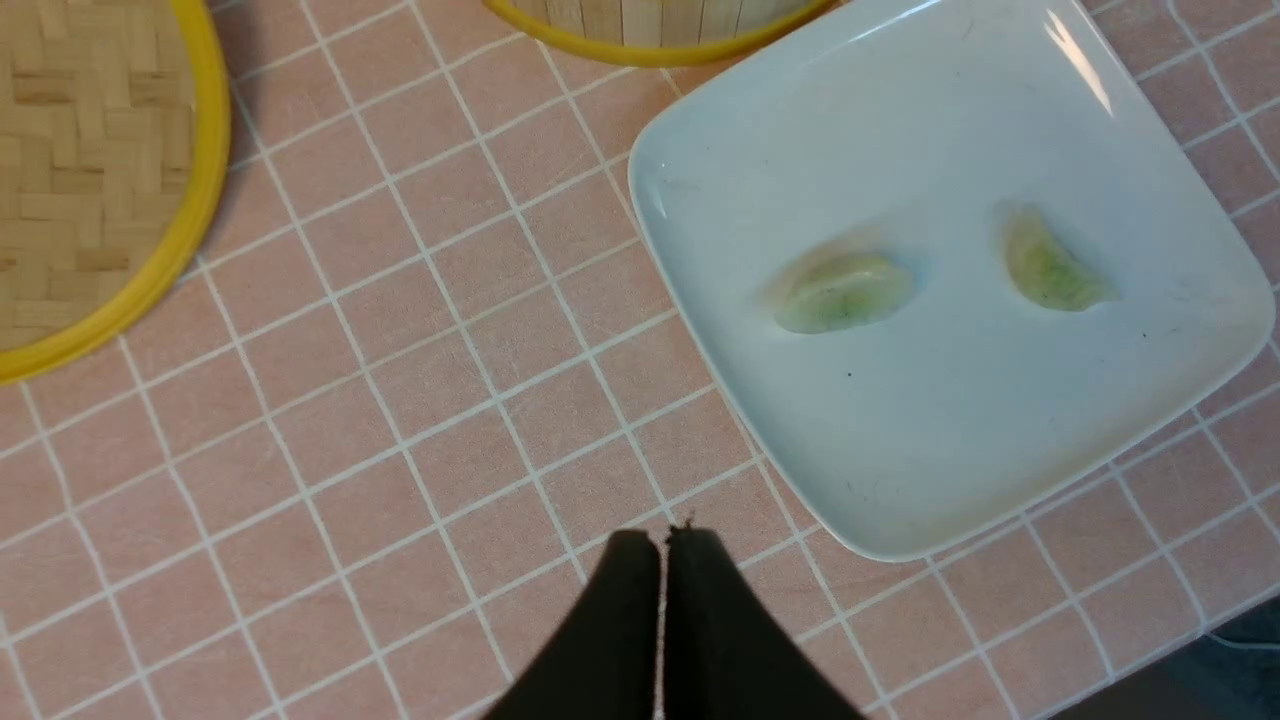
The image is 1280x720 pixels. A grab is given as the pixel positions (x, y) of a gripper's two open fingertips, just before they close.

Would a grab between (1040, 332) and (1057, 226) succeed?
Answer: No

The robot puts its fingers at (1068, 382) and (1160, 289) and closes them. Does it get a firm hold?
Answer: No

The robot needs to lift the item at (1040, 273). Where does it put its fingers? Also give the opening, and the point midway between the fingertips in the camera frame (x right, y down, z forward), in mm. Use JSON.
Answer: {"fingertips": [[1017, 314], [1090, 243]], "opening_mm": 49, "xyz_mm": [189, -42, 418]}

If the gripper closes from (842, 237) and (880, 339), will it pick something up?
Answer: Yes

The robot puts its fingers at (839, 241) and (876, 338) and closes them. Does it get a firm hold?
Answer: Yes

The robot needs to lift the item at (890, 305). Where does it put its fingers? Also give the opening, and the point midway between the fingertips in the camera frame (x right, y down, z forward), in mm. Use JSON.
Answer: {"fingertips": [[835, 239], [868, 344]], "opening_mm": 51, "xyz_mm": [96, -37, 416]}

